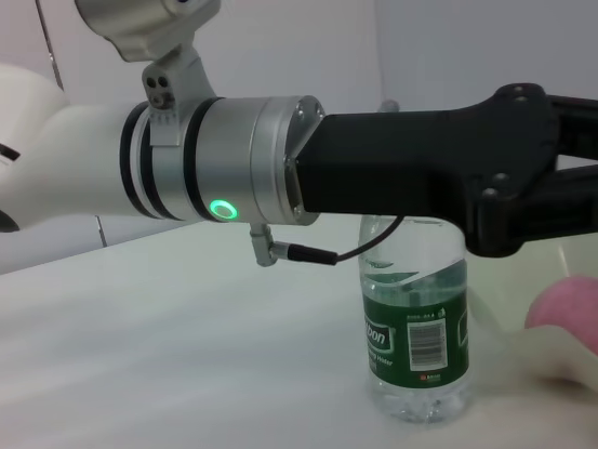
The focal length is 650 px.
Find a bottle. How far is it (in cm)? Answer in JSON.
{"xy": [415, 325], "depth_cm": 36.8}
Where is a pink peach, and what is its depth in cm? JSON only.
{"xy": [567, 322], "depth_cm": 38.4}
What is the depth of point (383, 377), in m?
0.395
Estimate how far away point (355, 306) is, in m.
0.550
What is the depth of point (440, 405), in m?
0.389
